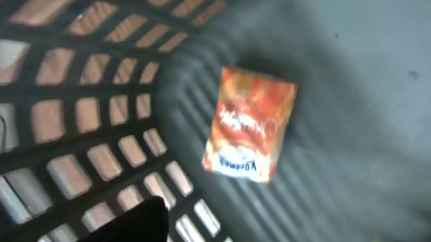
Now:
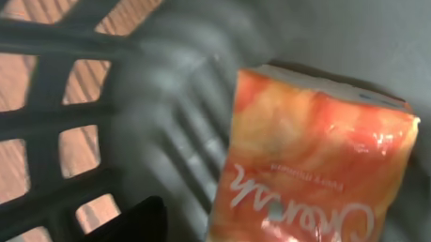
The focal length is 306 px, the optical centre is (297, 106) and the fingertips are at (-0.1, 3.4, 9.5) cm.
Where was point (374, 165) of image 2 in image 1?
[276, 102]
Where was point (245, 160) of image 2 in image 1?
[225, 102]
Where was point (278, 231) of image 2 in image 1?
[239, 133]
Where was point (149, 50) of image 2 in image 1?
[177, 59]
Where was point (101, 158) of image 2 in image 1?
[151, 111]
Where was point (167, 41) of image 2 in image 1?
[186, 55]
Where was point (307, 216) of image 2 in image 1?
[251, 125]
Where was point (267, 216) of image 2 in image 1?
[234, 126]
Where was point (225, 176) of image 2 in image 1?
[217, 110]
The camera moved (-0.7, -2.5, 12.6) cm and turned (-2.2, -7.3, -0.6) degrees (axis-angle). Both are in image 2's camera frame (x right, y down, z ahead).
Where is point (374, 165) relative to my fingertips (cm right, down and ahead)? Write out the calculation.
Same point in image 1: (276, 102)
Lens distortion: small
Corrected for the turn = (276, 102) rotated by (2.2, 7.3, 0.6) degrees = (315, 90)
Disparity in y = 90 - 165 = -75 px
Pixels from centre = 90 - 106 = -16 px
Depth = (focal length · move down - pixels from centre · move ahead) / disparity = (306 · (-2.5) - (-16) · 12.6) / (-75) = (-765 - (-201.6)) / (-75) = -563.4 / (-75) = 7.5 cm
Right of the camera = (x - centre x) · depth / focal length = (374 - 297) · 7.5 / 306 = 1.9 cm
Down from the camera = (y - centre y) · depth / focal length = (165 - 106) · 7.5 / 306 = 1.4 cm
From the fingertips = (right, down, depth) - fingertips = (1.9, 1.4, 7.5) - (-0.1, 3.4, 9.5) = (2.0, -2.0, -2.0) cm
Between the fingers? no
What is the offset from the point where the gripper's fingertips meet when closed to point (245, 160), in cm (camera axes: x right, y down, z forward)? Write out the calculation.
Same point in image 1: (225, 102)
Lens distortion: small
Corrected for the turn = (225, 102) rotated by (2.2, 7.3, 0.6) degrees = (265, 90)
Disparity in y = 90 - 160 = -70 px
Pixels from centre = 90 - 106 = -16 px
Depth = (focal length · move down - pixels from centre · move ahead) / disparity = (306 · (-2.5) - (-16) · 12.6) / (-70) = (-765 - (-201.6)) / (-70) = -563.4 / (-70) = 8.0 cm
Right of the camera = (x - centre x) · depth / focal length = (245 - 297) · 8.0 / 306 = -1.4 cm
Down from the camera = (y - centre y) · depth / focal length = (160 - 106) · 8.0 / 306 = 1.4 cm
From the fingertips = (right, down, depth) - fingertips = (-1.4, 1.4, 8.0) - (-0.1, 3.4, 9.5) = (-1.3, -2.0, -1.5) cm
Between the fingers? no
